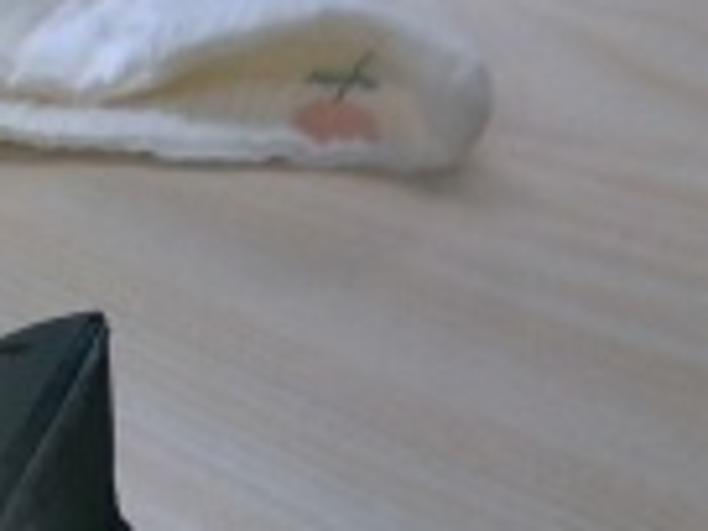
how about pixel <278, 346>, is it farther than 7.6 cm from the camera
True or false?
True
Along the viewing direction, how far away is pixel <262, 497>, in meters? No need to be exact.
0.16 m
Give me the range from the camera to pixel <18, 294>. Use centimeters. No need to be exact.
19 cm
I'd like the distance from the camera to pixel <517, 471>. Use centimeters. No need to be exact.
16 cm
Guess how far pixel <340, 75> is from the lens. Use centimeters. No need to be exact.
21 cm
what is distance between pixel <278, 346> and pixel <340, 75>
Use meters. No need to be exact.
0.06 m
